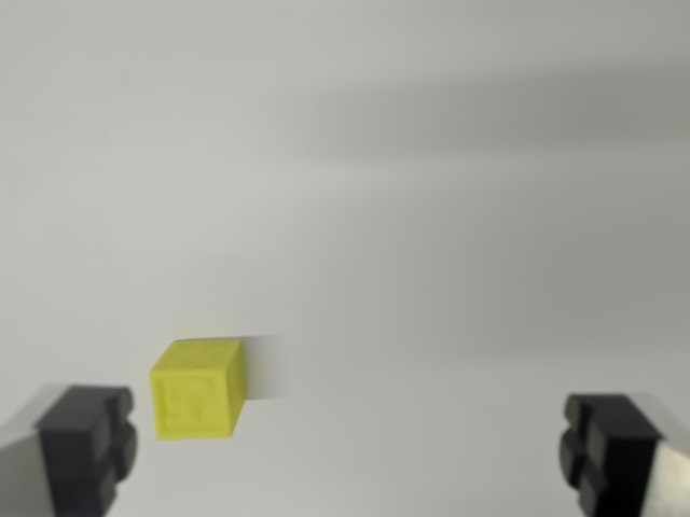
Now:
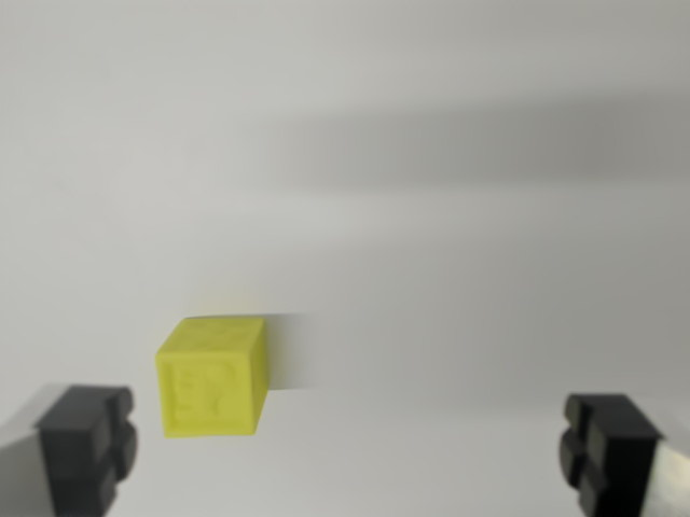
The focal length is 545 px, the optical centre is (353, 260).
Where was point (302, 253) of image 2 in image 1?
[271, 285]
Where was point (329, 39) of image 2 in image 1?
[288, 112]
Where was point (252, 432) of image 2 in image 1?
[230, 434]
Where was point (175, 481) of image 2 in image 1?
[168, 479]
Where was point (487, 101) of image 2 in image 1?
[419, 160]
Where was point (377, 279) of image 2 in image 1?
[334, 305]
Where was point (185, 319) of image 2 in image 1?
[175, 341]
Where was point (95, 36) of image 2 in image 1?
[97, 112]
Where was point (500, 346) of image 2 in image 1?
[439, 359]
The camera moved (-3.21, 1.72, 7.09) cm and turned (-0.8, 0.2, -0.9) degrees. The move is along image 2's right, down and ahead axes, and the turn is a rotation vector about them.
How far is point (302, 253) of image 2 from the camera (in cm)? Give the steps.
Match in image 1: (271, 285)
Lens distortion: small
With the camera's turn undone = (271, 285) rotated by (0.8, -0.2, 0.9) degrees = (269, 276)
Shift in x = 269 − 302 = -33 px
Pixels from centre = 269 − 353 = -84 px
Depth = (focal length × move right − pixels from centre × move ahead) / shift = (545 × (-3.21) − (-84) × 7.09) / (-33) = (-1749.45 − (-595.56)) / (-33) = -1153.89 / (-33) = 35.0 cm
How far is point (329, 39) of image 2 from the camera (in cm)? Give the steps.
Match in image 1: (288, 112)
Lens distortion: small
With the camera's turn undone = (288, 112) rotated by (0.8, -0.2, 0.9) degrees = (288, 103)
Shift in y = 103 − 39 = 64 px
Pixels from centre = 103 − 260 = -157 px
Depth = (focal length × move down − pixels from centre × move ahead) / shift = (545 × 1.72 − (-157) × 7.09) / 64 = (937.4 − (-1113.13)) / 64 = 2050.53 / 64 = 32.0 cm
